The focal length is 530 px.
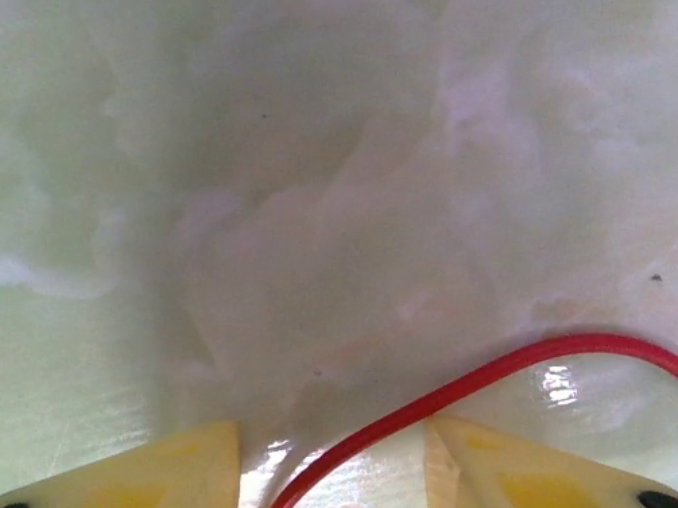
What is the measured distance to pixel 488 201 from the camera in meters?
0.09

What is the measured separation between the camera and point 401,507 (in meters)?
0.10

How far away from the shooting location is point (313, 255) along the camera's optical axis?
8.6 centimetres

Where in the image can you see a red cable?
[494,379]

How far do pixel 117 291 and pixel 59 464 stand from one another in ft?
0.12

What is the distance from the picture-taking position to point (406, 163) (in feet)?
0.27

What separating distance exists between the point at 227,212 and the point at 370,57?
33 mm

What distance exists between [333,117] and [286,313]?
3.3 centimetres

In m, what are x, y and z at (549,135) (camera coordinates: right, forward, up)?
(0.033, 0.082, 0.019)

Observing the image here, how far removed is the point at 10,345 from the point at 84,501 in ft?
0.12

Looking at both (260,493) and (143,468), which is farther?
(260,493)

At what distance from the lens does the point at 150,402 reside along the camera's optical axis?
9.2cm

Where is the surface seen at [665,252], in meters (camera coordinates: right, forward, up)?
(0.054, 0.087, 0.000)

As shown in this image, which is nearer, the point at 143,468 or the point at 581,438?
the point at 143,468

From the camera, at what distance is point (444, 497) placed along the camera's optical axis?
0.08 metres

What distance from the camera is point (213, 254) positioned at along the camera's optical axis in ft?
0.28

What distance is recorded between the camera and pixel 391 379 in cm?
9.2
